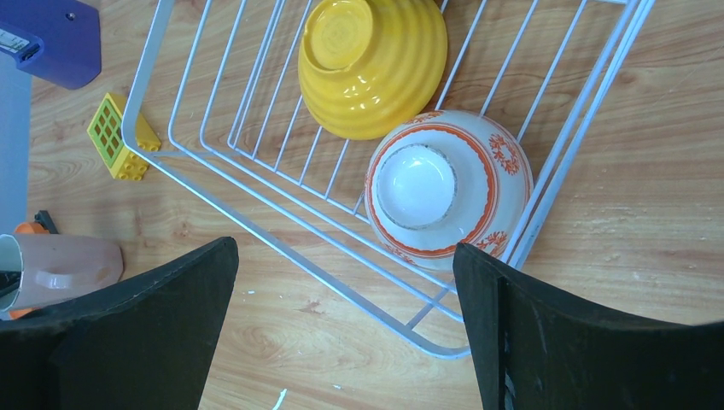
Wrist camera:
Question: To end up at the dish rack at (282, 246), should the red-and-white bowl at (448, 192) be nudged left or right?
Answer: Left.

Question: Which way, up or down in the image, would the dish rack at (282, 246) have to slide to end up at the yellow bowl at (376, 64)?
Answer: Up.

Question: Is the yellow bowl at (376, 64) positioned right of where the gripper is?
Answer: Yes.

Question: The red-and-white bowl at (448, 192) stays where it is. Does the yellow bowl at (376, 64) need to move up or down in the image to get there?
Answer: Down.

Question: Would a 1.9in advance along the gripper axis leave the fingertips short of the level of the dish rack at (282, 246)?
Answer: No.

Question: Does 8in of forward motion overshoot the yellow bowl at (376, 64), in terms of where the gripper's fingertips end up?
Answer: Yes.

